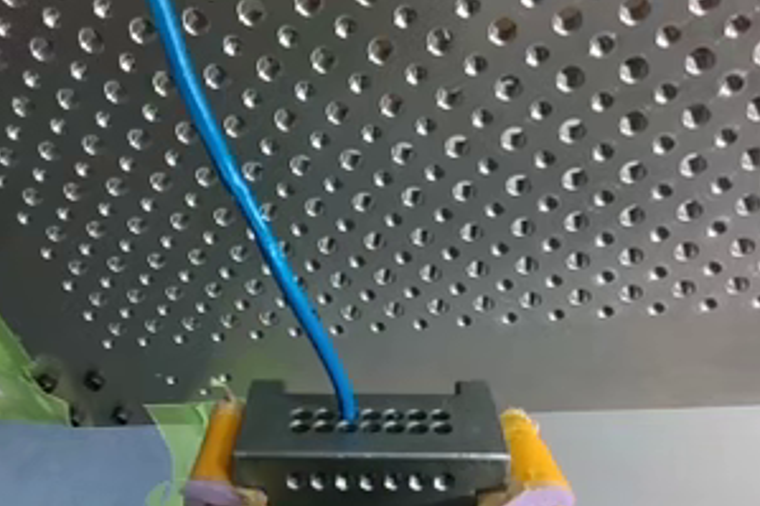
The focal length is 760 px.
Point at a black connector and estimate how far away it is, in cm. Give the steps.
Position in the image: (367, 438)
Endpoints: (235, 445), (507, 448)
Apparent size = √((507 − 235)² + (448 − 445)²) = 272 px
True size ≈ 4.1 cm
Distance from the camera = focal length × true size / apparent size = 760 × 4.1 / 272 = 11.5 cm
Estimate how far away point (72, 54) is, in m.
0.274
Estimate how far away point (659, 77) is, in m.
0.251
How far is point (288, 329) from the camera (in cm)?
36.2
